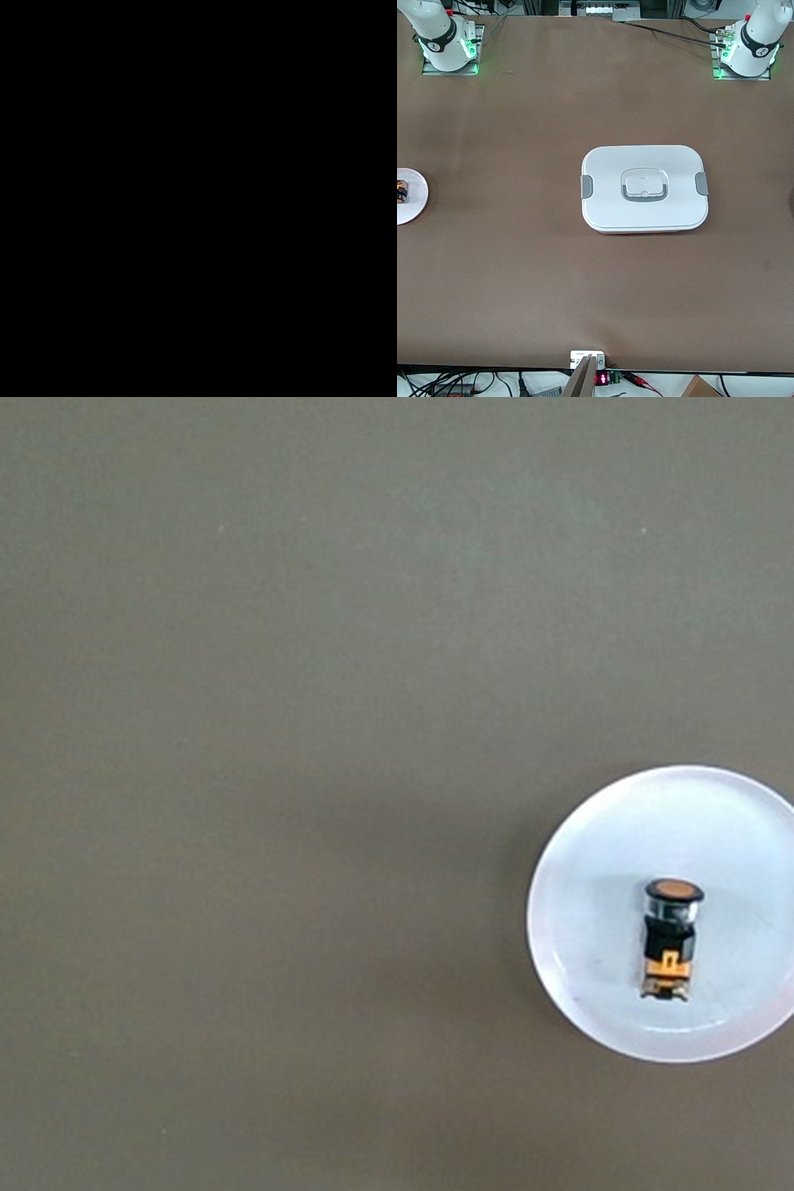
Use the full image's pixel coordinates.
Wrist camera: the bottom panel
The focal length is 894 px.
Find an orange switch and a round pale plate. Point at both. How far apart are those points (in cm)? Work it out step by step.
Orange switch: at (666, 934), depth ≈ 51.9 cm
Round pale plate: at (776, 984), depth ≈ 55.4 cm
Offset in the image plane ≈ 8.1 cm
Depth offset = 55.4 - 51.9 = 3.5 cm
Distance = √(offset in the image plane² + depth offset²) = √(8.1² + 3.5²) = 8.8 cm
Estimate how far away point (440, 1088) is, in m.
0.59
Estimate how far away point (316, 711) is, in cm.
53.2
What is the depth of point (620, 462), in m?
0.49
